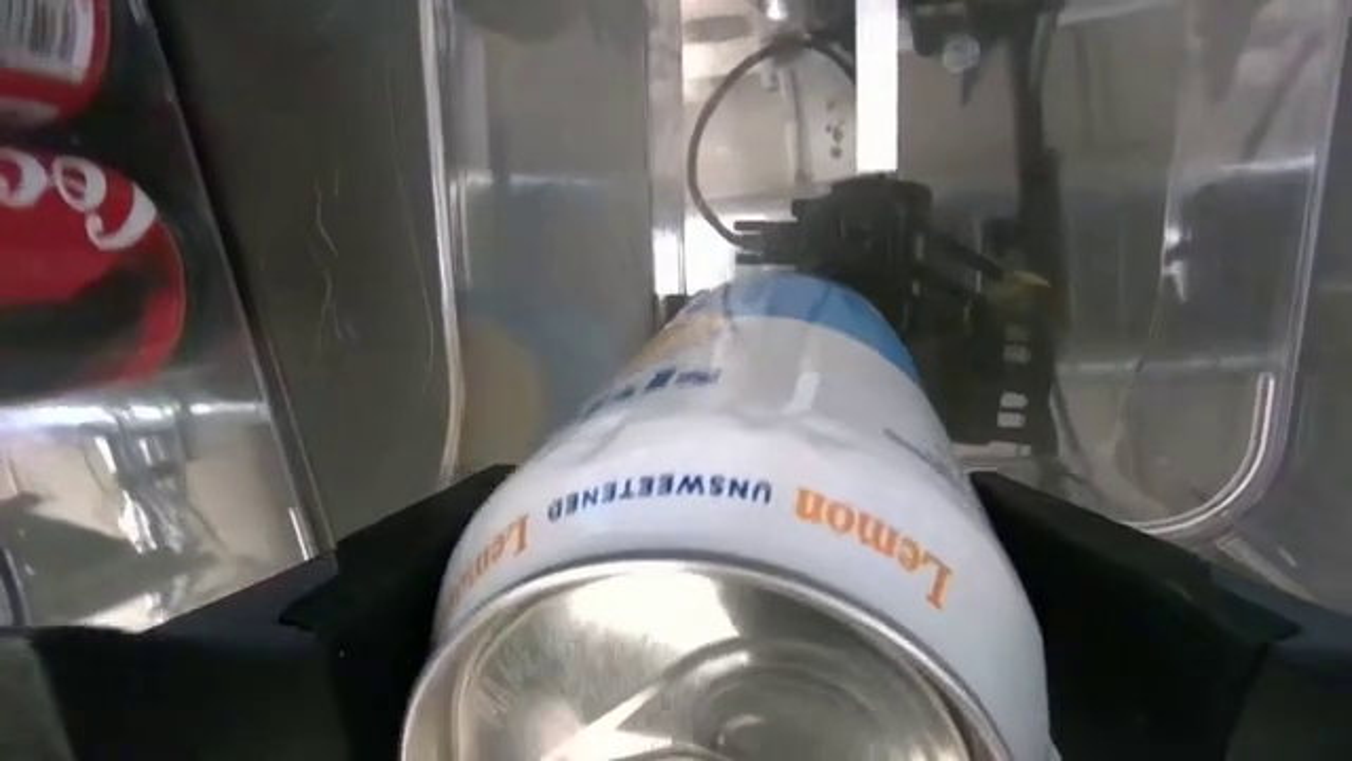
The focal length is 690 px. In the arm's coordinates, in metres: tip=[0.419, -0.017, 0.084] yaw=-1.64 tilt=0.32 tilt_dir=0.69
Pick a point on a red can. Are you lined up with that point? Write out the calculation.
Red can: pixel (115, 297)
Going straight down, the gripper lands at: (745, 505)
Gap right in the image ≈ -0.172 m
Gap up in the image ≈ 0.034 m
Image right, in the arm's axes = (cos(yaw), sin(yaw)) = (cos(-1.64), sin(-1.64)) = (-0.069, -0.998)
Image up, in the arm's axes = (-sin(yaw), cos(yaw)) = (0.998, -0.069)
Move = gap right × image right + gap up × image up = -0.172 × (-0.069, -0.998) + 0.034 × (0.998, -0.069) = (0.046, 0.169) m
New position = tip + move = (0.419, -0.017) + (0.046, 0.169) = (0.465, 0.152) m
Length of the move = √(0.046² + 0.169²) = 0.175 m
Lined up (within 0.02 m)? 0.175 ≥ 0.02, so no
